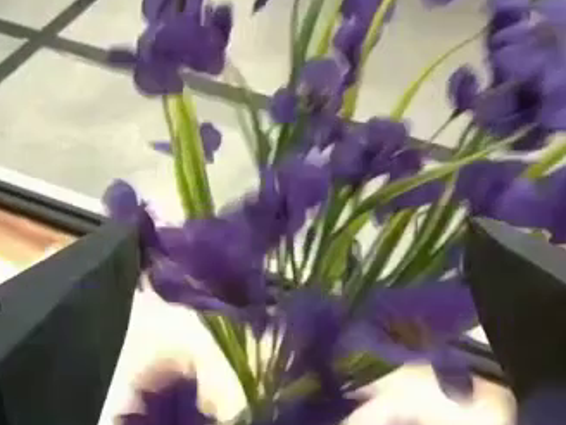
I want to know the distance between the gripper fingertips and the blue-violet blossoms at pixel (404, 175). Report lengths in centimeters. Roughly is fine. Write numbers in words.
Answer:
Nine centimetres
